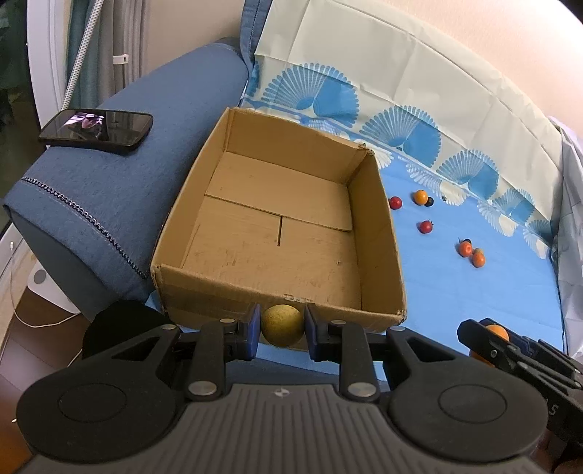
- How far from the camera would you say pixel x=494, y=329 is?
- 153 millimetres
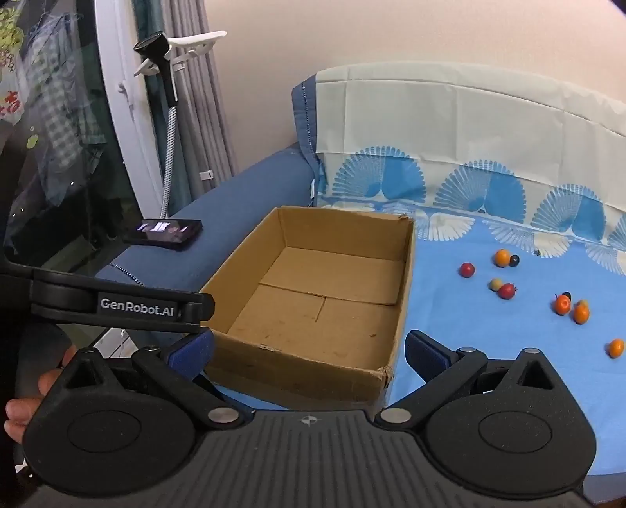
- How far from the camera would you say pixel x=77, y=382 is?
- 64 millimetres
